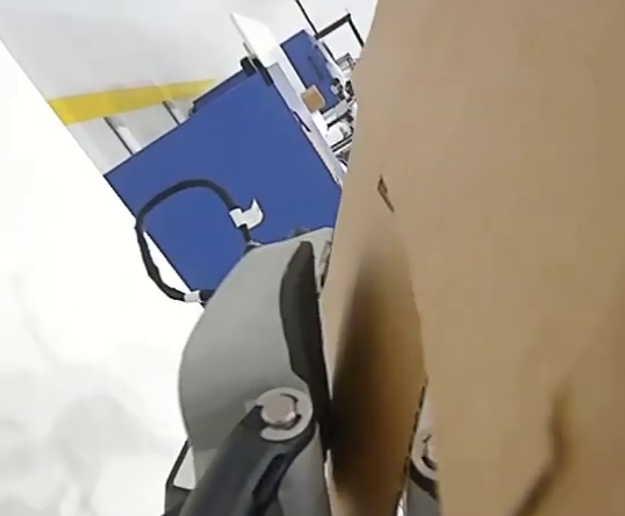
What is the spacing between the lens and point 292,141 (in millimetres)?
1121

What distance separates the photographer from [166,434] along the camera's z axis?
1.558 feet

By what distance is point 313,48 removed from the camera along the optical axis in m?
2.914

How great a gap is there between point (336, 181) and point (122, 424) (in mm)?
779

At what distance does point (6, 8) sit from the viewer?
2.093m

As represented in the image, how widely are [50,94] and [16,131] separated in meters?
1.716

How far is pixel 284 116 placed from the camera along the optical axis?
1112 millimetres

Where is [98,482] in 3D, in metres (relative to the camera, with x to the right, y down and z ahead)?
(-0.146, 0.153, 0.385)

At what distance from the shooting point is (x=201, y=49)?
12.923 ft

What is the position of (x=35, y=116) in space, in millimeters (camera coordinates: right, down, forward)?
(-256, -130, 558)

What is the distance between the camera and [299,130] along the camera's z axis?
112.6 cm

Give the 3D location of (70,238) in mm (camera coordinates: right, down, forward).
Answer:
(-208, -16, 509)

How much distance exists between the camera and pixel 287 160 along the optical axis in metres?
1.134

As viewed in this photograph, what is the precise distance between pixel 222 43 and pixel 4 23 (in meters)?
2.593

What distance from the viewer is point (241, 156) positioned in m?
1.140
